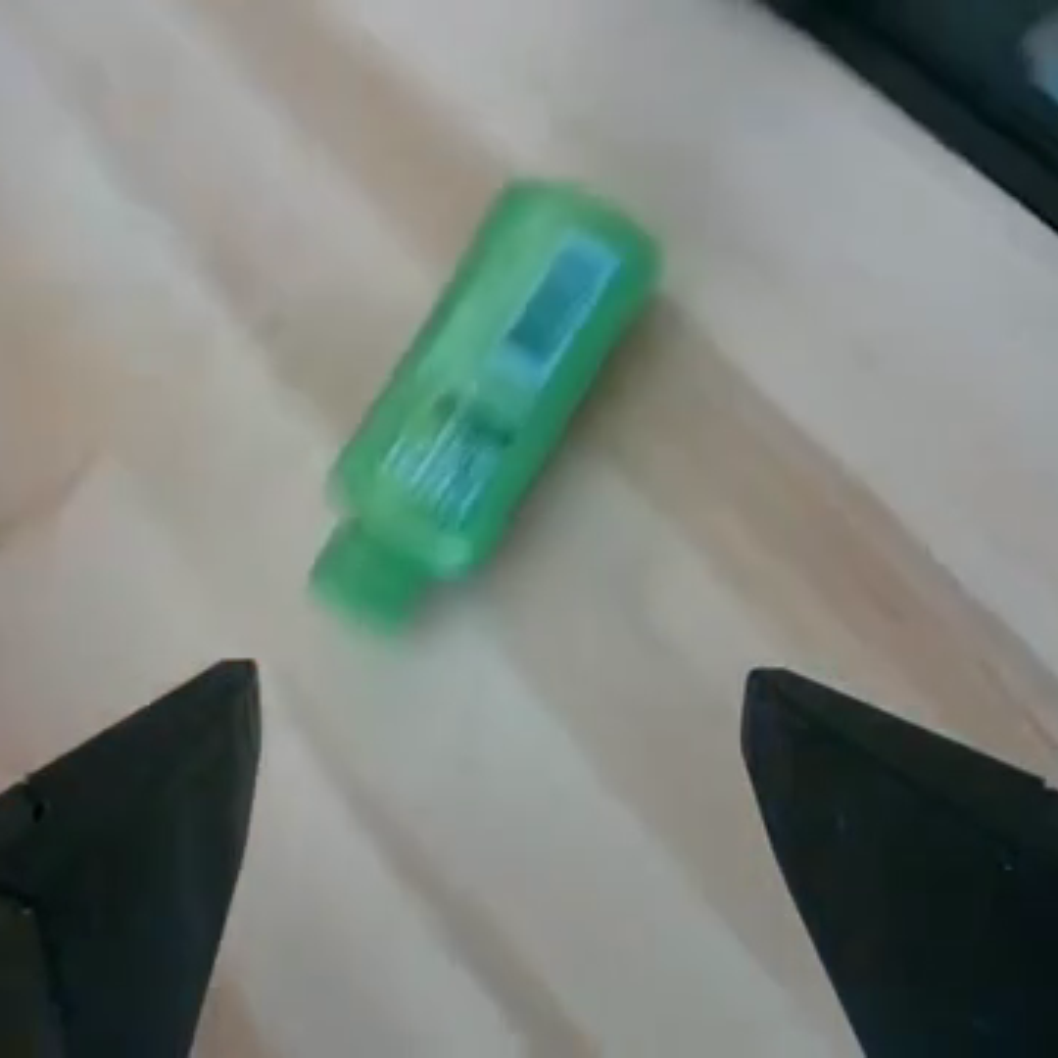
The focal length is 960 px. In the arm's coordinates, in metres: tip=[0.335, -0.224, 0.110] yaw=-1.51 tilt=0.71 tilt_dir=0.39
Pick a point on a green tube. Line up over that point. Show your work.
Green tube: at (489, 398)
Spot straight below the gripper: (593, 768)
Gap right in the image ≈ -0.014 m
Gap up in the image ≈ 0.072 m
Image right, in the arm's axes = (cos(yaw), sin(yaw)) = (cos(-1.51), sin(-1.51)) = (0.061, -0.998)
Image up, in the arm's axes = (-sin(yaw), cos(yaw)) = (0.998, 0.061)
Move = gap right * image right + gap up * image up = -0.014 * (0.061, -0.998) + 0.072 * (0.998, 0.061) = (0.071, 0.018) m
New position = tip + move = (0.335, -0.224) + (0.071, 0.018) = (0.406, -0.206) m
Length of the move = sqrt(0.071^2 + 0.018^2) = 0.073 m
Lined up before the move (within 0.02 m)? 0.073 >= 0.02, so no
